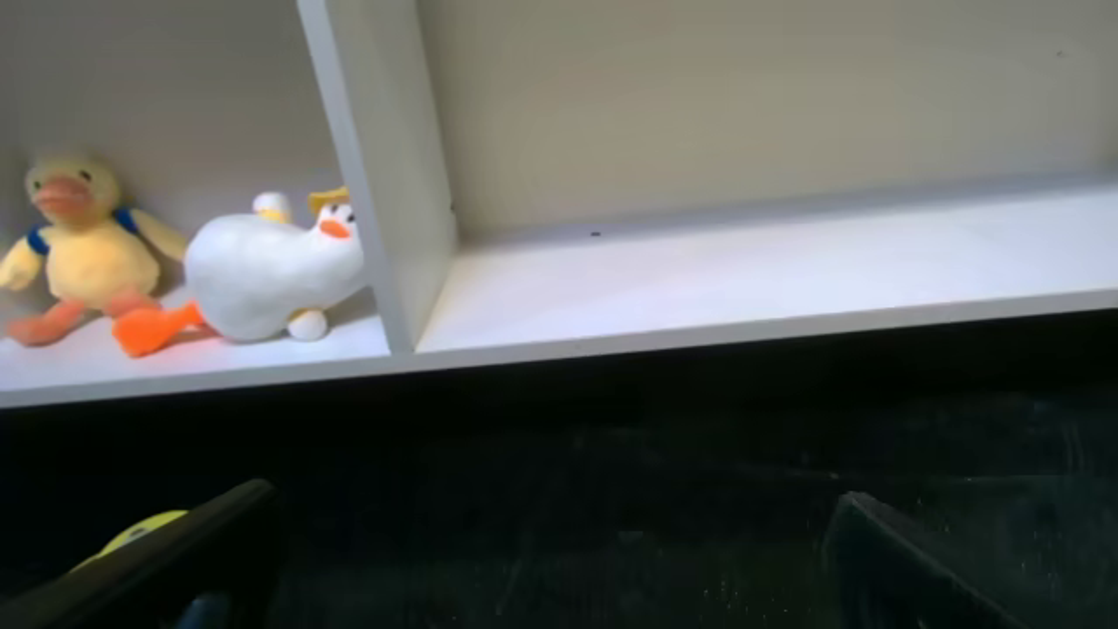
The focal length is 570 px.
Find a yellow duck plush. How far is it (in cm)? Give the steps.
Position in the image: (102, 268)
Edges: (70, 329), (116, 179)
Span in pixels = √((116 − 70)² + (329 − 179)²) = 157 px
Real span ≈ 11.2 cm
Depth = focal length × real span ÷ span in pixels = 570 × 11.2 ÷ 157 = 40.7 cm
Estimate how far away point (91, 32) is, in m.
0.392
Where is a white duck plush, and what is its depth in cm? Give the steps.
Position in the image: (273, 271)
Edges: (231, 215), (242, 341)
Span in pixels = √((242 − 231)² + (341 − 215)²) = 126 px
Real span ≈ 7.5 cm
Depth = focal length × real span ÷ span in pixels = 570 × 7.5 ÷ 126 = 33.9 cm
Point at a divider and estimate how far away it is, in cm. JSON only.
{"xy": [362, 32], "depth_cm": 28.5}
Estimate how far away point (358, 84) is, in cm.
27.0
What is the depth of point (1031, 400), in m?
0.355
